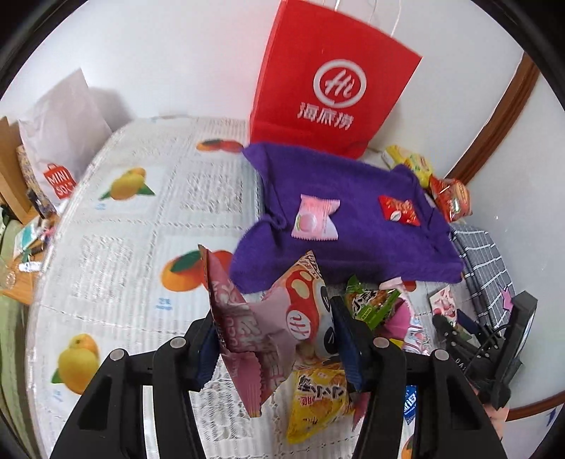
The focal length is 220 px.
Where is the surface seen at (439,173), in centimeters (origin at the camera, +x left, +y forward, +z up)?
(-56.4, 57.7, 25.1)

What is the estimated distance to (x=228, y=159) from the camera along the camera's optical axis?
316 mm

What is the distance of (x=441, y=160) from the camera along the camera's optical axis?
20.63 inches

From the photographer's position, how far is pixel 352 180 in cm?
35.1

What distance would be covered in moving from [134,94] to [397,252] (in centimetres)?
58.1

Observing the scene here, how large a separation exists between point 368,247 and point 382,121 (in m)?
0.240

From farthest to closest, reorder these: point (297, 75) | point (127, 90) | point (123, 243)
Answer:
point (127, 90) → point (297, 75) → point (123, 243)

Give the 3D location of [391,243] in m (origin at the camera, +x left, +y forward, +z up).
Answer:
(-0.168, 0.293, 0.002)

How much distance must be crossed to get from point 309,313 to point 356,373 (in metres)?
0.032

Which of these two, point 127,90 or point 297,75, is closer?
point 297,75

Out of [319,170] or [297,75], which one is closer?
[297,75]

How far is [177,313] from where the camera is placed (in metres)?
0.179

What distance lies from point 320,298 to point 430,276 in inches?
10.56

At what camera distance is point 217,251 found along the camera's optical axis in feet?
0.735

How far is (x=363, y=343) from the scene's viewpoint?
7.3 centimetres

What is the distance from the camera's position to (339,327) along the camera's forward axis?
0.296 feet

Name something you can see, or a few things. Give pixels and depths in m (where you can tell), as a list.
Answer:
- mushroom-print packet (303, 304): 0.089 m
- pink snack packet (247, 328): 0.082 m
- Miniso bag (59, 141)
- yellow packet (318, 399): 0.132 m

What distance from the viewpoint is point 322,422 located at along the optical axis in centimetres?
12.2
